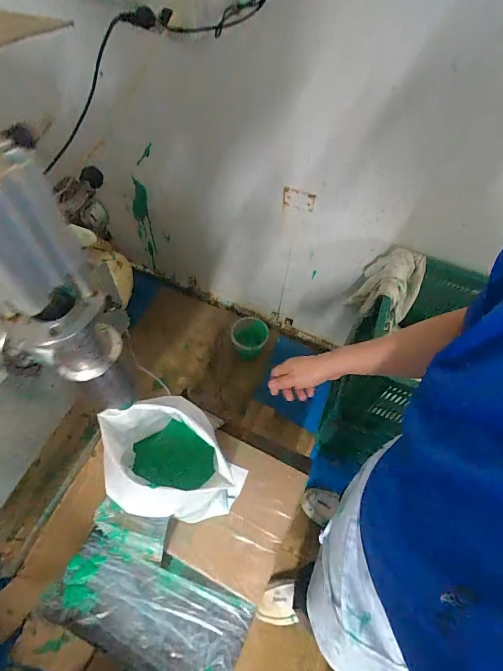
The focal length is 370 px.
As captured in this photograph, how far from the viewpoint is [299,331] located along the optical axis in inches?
59.41

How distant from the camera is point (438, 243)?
1051mm

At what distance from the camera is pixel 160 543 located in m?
0.528

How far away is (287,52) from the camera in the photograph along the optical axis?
603mm

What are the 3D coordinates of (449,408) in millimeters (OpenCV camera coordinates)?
(153, 57, 285)

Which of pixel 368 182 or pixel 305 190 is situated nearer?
pixel 368 182

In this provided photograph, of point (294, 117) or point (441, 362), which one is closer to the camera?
point (441, 362)

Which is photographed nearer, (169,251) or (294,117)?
(294,117)

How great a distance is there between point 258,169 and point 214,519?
0.922 metres

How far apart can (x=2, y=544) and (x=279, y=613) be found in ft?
2.314

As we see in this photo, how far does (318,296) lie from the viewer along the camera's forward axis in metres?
1.301

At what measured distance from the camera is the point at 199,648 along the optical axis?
56.3 centimetres

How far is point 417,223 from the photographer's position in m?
0.999

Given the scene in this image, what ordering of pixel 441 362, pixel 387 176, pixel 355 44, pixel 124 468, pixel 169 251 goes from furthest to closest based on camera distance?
pixel 169 251
pixel 387 176
pixel 355 44
pixel 124 468
pixel 441 362

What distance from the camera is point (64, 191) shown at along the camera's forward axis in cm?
117.8

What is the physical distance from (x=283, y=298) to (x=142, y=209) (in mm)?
625

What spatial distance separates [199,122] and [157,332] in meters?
0.842

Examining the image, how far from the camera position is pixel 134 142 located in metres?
1.126

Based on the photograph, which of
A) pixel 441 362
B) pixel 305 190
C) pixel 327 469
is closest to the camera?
pixel 441 362

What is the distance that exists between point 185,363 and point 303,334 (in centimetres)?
49.5

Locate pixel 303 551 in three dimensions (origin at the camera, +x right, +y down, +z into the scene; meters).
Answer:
(0.156, 0.641, 1.093)

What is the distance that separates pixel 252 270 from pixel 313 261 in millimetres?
315

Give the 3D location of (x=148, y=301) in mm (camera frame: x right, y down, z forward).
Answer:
(-443, -148, 1581)
